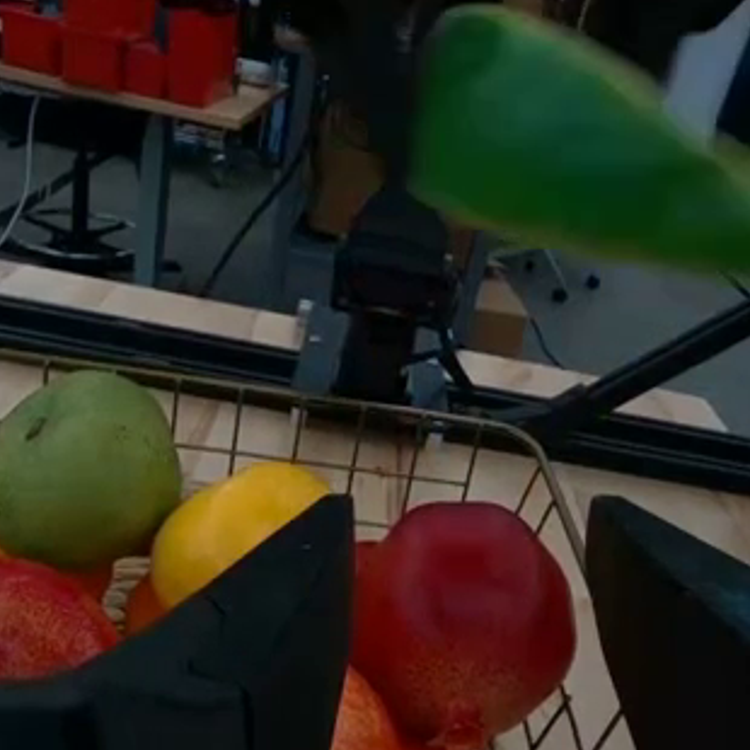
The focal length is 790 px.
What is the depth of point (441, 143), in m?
0.206
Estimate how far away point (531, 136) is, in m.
0.184
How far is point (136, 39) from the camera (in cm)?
197.0
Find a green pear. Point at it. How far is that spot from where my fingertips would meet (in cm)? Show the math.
Where the fingertips would meet: at (484, 539), depth ≈ 11.0 cm
Green pear: at (81, 465), depth ≈ 28.4 cm
Forward = object depth - fingertip depth = 28.4 - 11.0 = 17.4 cm
Right of the fingertips ≈ -13.0 cm
Down from the fingertips ≈ 0.4 cm
Distance = sqrt(forward^2 + right^2 + down^2) = sqrt(17.4^2 + (-13.0)^2 + 0.4^2) = 21.7 cm
